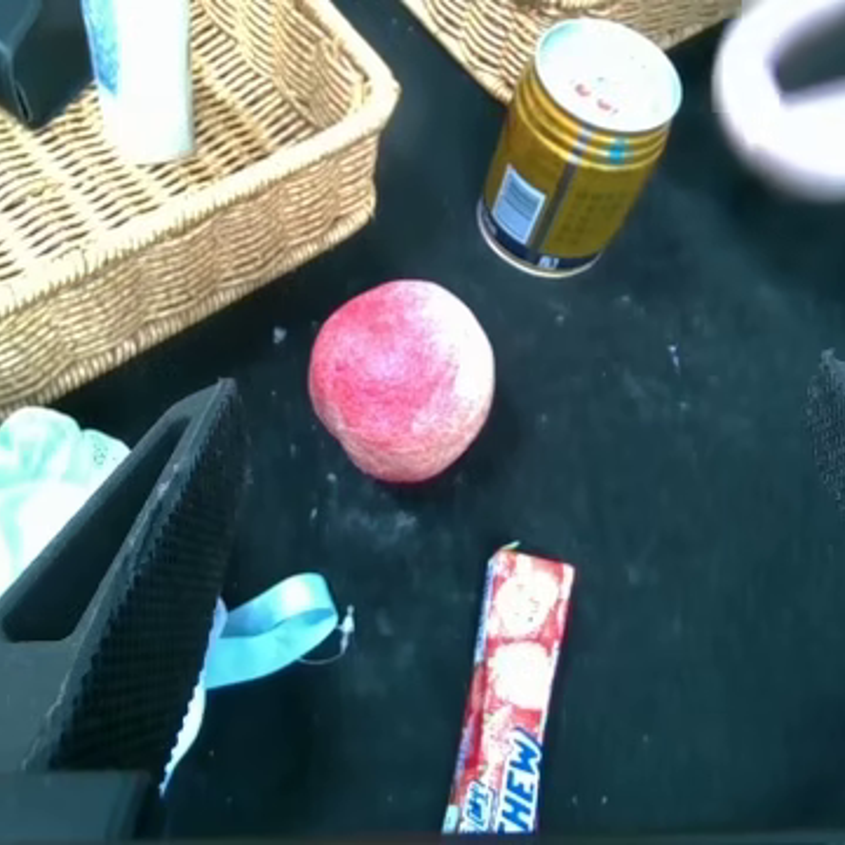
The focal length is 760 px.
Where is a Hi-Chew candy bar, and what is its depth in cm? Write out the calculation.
Position in the image: (529, 583)
Edges: (471, 688), (548, 702)
Size in pixels = sqrt((548 - 471)**2 + (702 - 688)**2) = 78 px
Real size ~ 2.6 cm
Distance = focal length * real size / size in pixels = 760 * 2.6 / 78 = 25.3 cm
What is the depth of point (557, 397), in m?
0.330
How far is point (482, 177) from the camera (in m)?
0.375
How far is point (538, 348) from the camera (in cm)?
33.9
